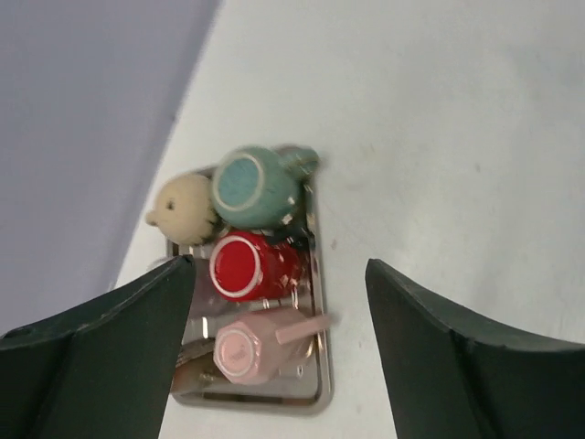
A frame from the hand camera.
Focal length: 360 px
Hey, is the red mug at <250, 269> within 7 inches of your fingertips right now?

Nope

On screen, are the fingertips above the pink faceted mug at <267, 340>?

Yep

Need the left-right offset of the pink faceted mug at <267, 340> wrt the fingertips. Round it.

Left 2 centimeters

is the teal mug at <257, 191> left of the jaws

Yep

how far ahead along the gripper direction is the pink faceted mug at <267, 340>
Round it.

6 centimeters

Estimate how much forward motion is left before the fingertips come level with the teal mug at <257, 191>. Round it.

21 centimeters

